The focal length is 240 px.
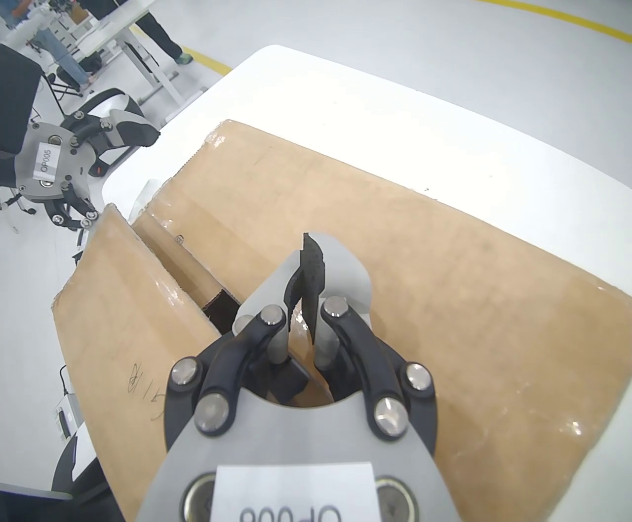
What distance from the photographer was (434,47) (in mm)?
1262

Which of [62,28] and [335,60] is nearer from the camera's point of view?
[335,60]

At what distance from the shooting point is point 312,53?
157.8 centimetres

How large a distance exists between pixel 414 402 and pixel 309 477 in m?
0.033

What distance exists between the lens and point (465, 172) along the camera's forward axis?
0.293 meters

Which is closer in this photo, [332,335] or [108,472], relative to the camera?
[332,335]

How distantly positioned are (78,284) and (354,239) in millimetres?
222

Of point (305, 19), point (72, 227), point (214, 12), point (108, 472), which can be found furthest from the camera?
point (214, 12)

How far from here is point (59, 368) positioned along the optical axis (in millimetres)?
1179

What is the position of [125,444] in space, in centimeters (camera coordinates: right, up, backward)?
(-10.3, -10.9, -12.9)

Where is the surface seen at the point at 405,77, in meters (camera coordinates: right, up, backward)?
(0.555, 0.975, -1.240)

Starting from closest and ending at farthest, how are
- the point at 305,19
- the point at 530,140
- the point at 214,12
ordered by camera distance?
the point at 530,140 → the point at 305,19 → the point at 214,12

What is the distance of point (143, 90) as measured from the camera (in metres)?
2.127

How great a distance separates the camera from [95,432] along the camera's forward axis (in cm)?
13.7

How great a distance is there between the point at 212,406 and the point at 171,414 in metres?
0.014

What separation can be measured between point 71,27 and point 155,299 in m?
5.207

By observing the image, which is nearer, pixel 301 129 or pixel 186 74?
pixel 301 129

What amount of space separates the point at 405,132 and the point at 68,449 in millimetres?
1181

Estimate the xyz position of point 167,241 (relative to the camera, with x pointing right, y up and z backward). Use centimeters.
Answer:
(-11.1, 1.0, -19.2)

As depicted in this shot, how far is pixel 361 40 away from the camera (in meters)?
1.481

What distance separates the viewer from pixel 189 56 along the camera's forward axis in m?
2.077

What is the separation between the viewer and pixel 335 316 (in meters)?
0.082

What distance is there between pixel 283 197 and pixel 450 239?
0.107 m
